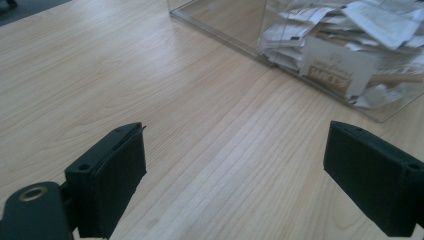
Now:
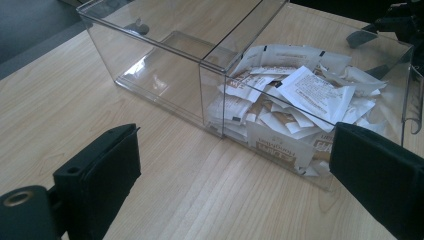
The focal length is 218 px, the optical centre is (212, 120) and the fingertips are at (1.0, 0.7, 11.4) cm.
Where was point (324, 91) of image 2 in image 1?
[391, 16]
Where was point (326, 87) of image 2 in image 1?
[393, 13]
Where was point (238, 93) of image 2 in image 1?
[299, 17]
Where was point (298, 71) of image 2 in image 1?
[360, 2]
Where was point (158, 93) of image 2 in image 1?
[213, 25]
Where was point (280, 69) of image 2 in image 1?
[339, 3]
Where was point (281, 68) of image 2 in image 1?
[340, 3]
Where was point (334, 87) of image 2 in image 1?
[403, 12]
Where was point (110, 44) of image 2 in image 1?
out of view
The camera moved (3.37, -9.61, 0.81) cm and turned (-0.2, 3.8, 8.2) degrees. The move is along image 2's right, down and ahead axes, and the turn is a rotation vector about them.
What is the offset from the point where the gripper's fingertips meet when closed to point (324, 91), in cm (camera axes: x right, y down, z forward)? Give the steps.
Same point in image 1: (391, 16)
Lens distortion: small
Without the rotation = (391, 16) rotated by (0.2, -3.8, -8.2) degrees = (353, -2)
Shift in y = -2 - 91 = -93 px
Pixels from centre = -2 - 120 = -122 px
Depth = (focal length · move down - pixels from centre · move ahead) / shift = (218 · (-9.61) - (-122) · 0.81) / (-93) = (-2094.98 - (-98.82)) / (-93) = -1996.16 / (-93) = 21.5 cm
Right of the camera = (x - centre x) · depth / focal length = (324 - 212) · 21.5 / 218 = 11.0 cm
Down from the camera = (y - centre y) · depth / focal length = (91 - 120) · 21.5 / 218 = -2.9 cm
From the fingertips = (right, down, depth) - fingertips = (11.0, -2.9, 21.5) - (1.0, 0.7, 11.4) = (10.0, -3.6, 10.1) cm
Between the fingers? no
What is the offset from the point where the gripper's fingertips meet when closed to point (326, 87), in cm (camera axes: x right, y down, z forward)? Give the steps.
Same point in image 1: (393, 13)
Lens distortion: small
Without the rotation = (393, 13) rotated by (0.2, -3.8, -8.2) degrees = (354, -5)
Shift in y = -5 - 87 = -92 px
Pixels from centre = -5 - 120 = -125 px
Depth = (focal length · move down - pixels from centre · move ahead) / shift = (218 · (-9.61) - (-125) · 0.81) / (-92) = (-2094.98 - (-101.25)) / (-92) = -1993.73 / (-92) = 21.7 cm
Right of the camera = (x - centre x) · depth / focal length = (326 - 212) · 21.7 / 218 = 11.3 cm
Down from the camera = (y - centre y) · depth / focal length = (87 - 120) · 21.7 / 218 = -3.3 cm
From the fingertips = (right, down, depth) - fingertips = (11.3, -3.3, 21.7) - (1.0, 0.7, 11.4) = (10.3, -4.0, 10.3) cm
Between the fingers? no
